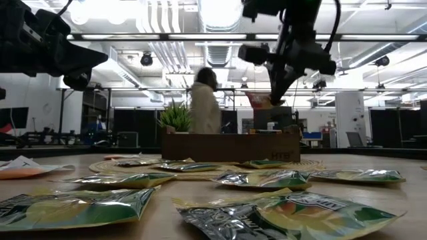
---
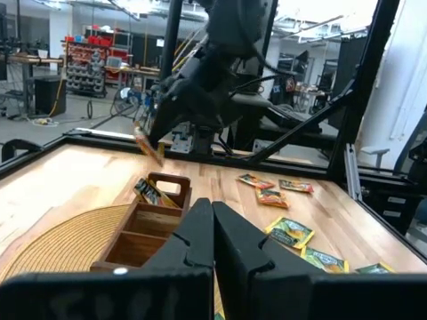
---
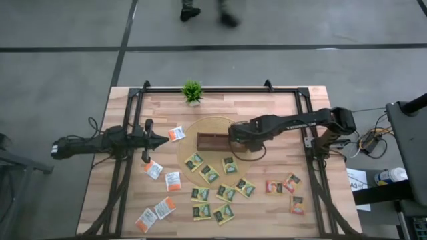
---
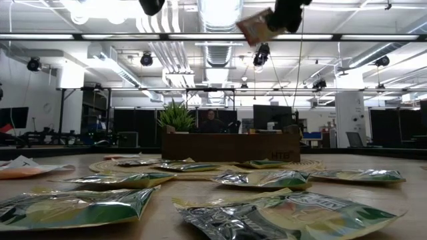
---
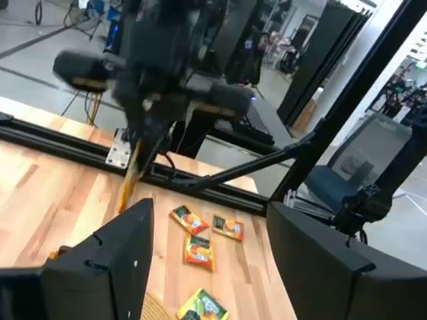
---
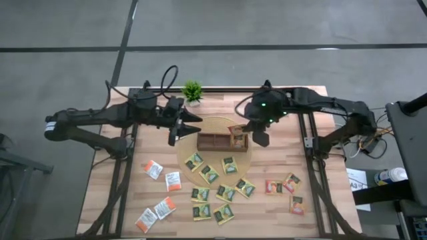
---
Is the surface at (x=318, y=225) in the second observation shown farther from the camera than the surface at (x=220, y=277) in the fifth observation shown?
yes
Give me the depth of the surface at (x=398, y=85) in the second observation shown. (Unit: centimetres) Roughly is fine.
approx. 364 cm
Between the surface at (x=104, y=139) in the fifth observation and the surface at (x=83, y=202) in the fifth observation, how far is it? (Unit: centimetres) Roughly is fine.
approx. 25 cm
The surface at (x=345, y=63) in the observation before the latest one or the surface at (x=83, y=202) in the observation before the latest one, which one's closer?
the surface at (x=83, y=202) in the observation before the latest one
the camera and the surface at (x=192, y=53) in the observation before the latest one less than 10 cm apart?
no
